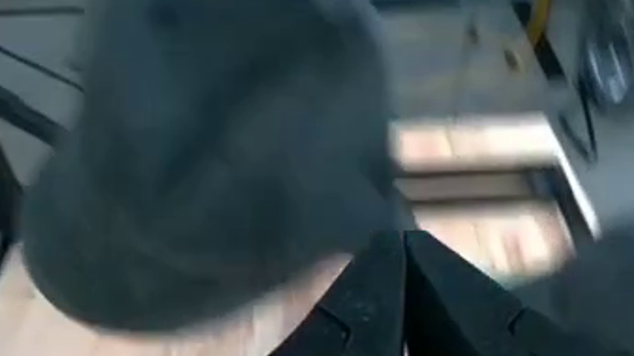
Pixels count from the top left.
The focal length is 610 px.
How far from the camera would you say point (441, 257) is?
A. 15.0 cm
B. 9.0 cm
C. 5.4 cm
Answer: B
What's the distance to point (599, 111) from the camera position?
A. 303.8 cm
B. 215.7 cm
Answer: B
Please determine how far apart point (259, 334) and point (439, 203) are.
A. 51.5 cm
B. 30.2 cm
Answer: B
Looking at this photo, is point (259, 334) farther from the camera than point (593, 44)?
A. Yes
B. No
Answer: B
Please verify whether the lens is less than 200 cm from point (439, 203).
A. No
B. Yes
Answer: B
